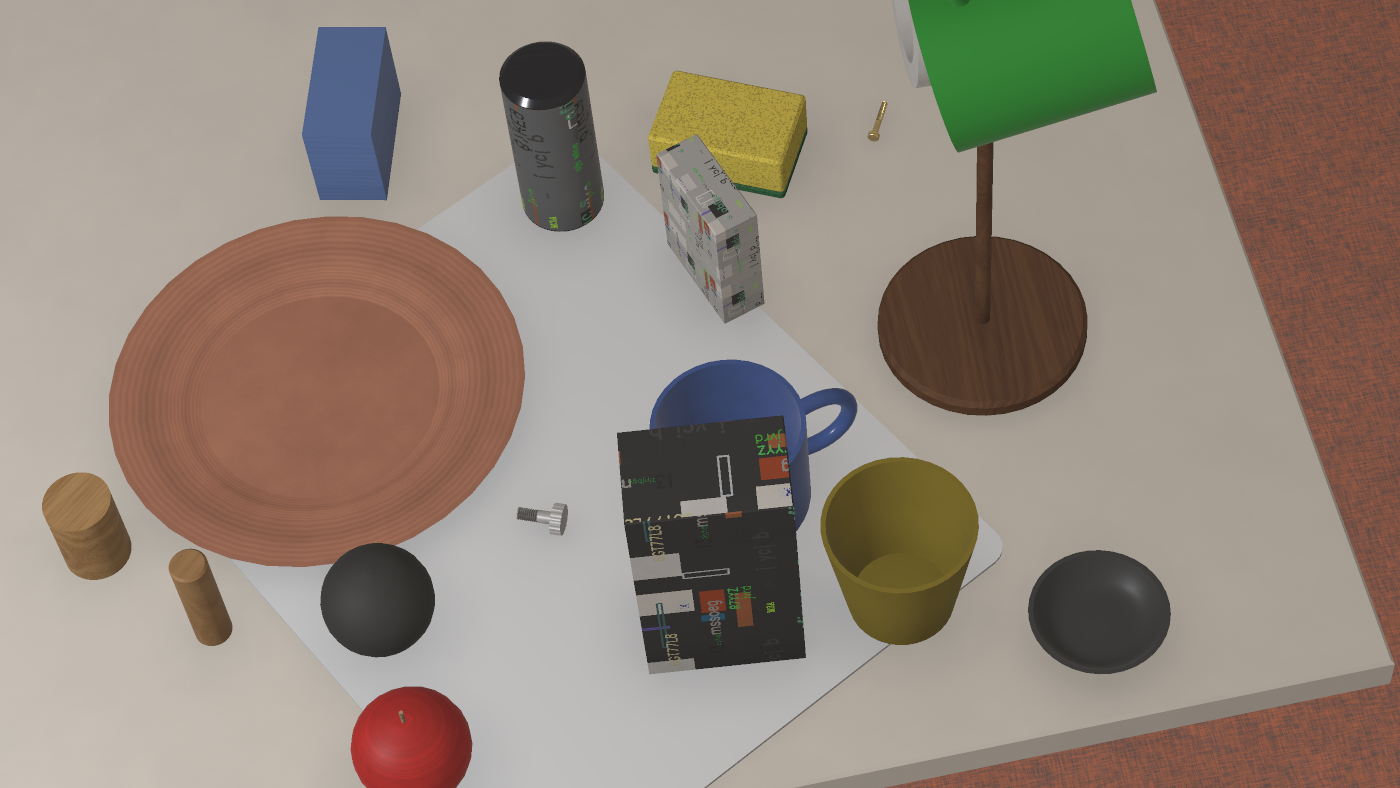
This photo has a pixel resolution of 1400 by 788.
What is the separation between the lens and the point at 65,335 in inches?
78.77

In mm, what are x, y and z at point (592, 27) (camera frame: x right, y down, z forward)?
(-72, -246, 2111)

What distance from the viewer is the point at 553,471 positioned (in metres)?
1.92

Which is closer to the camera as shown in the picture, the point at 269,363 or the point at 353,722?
the point at 353,722

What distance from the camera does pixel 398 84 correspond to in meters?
2.08

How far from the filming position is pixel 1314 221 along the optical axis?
2964mm

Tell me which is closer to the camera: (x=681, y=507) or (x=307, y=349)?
(x=681, y=507)

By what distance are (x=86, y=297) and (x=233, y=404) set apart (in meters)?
0.14

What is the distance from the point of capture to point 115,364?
1986 mm

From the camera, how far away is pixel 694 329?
1969 mm

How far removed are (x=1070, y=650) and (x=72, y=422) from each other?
636 mm

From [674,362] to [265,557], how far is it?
28.1 cm

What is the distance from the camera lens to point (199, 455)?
193.4cm

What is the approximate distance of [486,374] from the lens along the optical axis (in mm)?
1946

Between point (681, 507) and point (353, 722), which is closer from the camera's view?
point (681, 507)

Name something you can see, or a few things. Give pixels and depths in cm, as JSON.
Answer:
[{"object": "sponge", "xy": [734, 128], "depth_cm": 200.8}, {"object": "ball", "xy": [377, 600], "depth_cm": 180.5}]

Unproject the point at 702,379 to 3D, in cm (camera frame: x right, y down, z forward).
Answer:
(0.1, -0.9, 186.8)

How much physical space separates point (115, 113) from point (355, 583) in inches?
17.95
